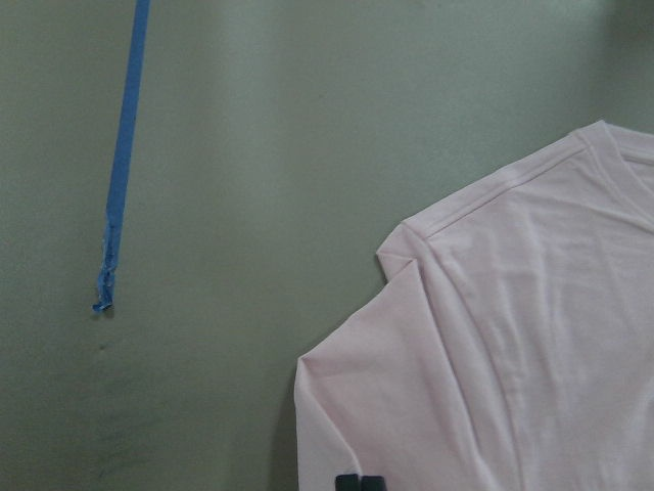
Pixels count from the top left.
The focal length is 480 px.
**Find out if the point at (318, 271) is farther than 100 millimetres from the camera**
Yes

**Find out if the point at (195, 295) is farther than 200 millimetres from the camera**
Yes

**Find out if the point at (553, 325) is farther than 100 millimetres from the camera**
Yes

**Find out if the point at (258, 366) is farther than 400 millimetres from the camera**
No

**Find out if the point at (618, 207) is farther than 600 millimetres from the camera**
No

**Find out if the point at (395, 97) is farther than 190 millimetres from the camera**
Yes

